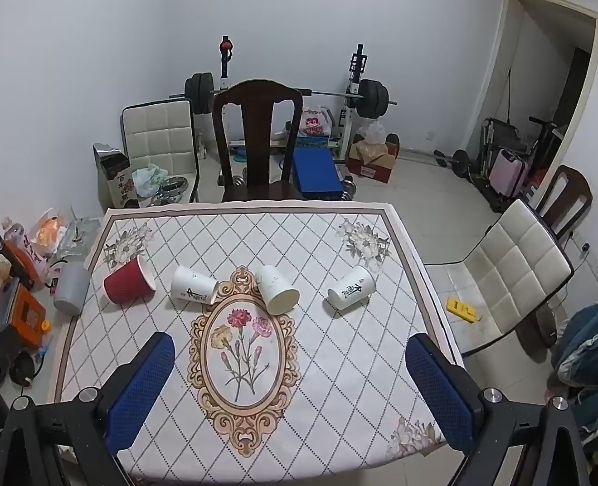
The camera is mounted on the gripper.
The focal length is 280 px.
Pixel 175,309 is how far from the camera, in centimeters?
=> 55.5
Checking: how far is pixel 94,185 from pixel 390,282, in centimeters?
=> 125.3
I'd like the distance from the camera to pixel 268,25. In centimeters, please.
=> 167.5
